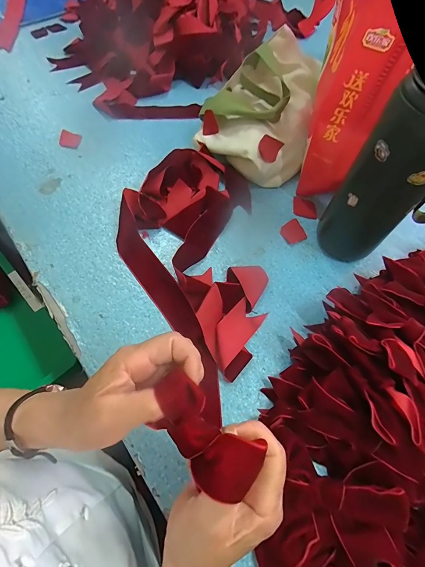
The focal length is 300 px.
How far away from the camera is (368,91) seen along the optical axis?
337 millimetres

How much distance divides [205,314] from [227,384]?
0.080m

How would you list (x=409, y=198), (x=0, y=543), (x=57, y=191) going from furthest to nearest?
(x=57, y=191), (x=409, y=198), (x=0, y=543)

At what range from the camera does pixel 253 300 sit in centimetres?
36.7

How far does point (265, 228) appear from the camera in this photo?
1.400 ft

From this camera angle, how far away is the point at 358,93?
0.341 m

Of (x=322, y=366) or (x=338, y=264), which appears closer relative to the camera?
(x=322, y=366)

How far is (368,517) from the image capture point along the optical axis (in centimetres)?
24.9

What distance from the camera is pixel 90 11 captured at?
0.662m

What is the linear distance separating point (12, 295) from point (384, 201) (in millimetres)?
666

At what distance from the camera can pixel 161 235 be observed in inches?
16.23

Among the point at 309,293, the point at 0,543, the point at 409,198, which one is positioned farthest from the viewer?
the point at 309,293

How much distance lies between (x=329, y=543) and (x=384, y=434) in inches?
4.17

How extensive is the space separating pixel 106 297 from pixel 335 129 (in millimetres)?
357

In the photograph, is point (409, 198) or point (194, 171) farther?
point (194, 171)

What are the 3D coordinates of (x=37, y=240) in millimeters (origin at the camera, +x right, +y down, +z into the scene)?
(-234, -58, 396)

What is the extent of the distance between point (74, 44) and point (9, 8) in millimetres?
249

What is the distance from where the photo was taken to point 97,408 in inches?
7.60

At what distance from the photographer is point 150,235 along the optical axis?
1.347 feet

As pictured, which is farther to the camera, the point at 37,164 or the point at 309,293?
the point at 37,164

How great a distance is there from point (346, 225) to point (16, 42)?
0.767 metres

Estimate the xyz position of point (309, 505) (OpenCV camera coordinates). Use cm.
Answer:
(8.5, 19.5, 26.0)

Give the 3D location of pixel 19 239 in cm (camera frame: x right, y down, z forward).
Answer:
(-25.9, -5.9, 39.7)
